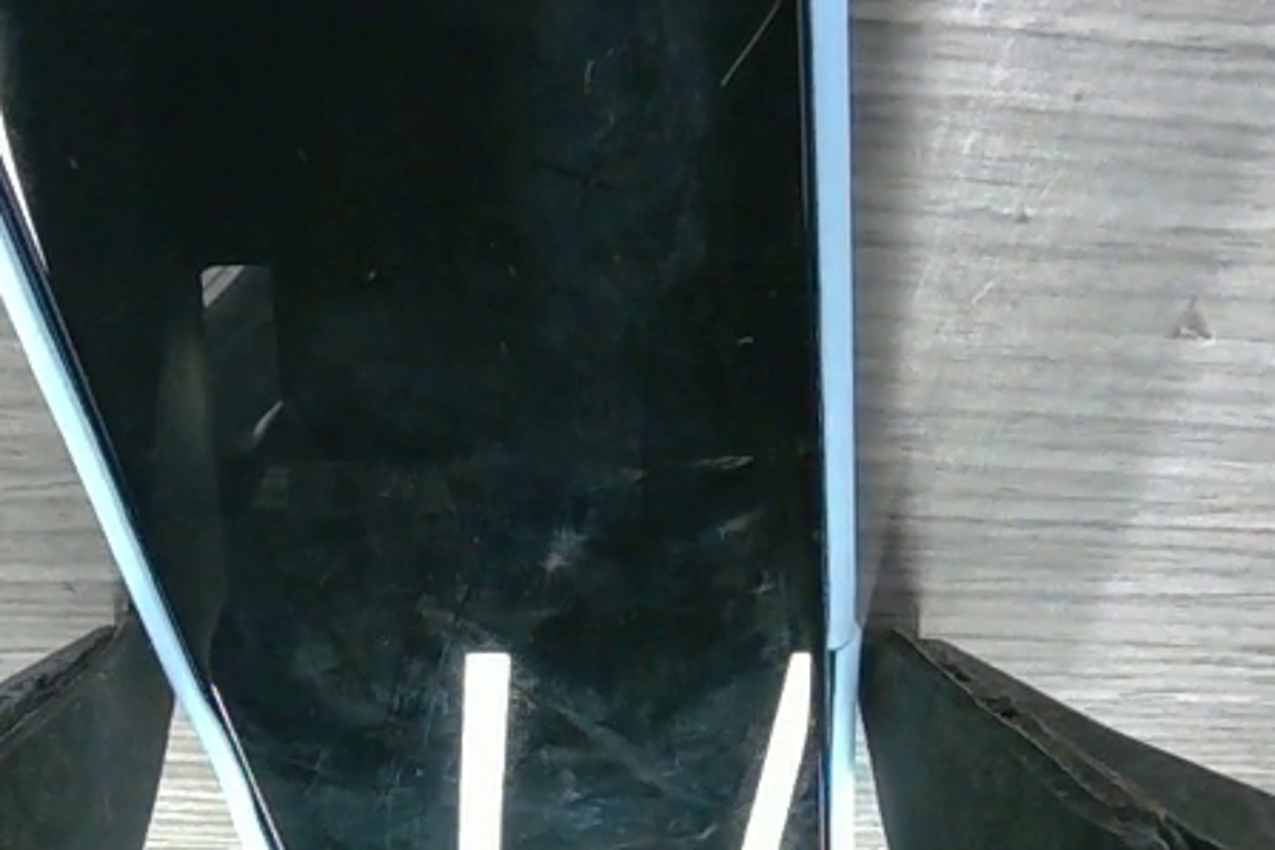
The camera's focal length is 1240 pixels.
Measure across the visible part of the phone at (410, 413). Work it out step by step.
True span: about 7.8 cm
Edge pixels: (56, 419), (852, 406)
Span in pixels = sqrt((852 - 56)^2 + (419 - 406)^2) = 796 px
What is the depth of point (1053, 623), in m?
0.150
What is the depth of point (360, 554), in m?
0.128
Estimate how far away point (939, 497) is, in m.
0.139
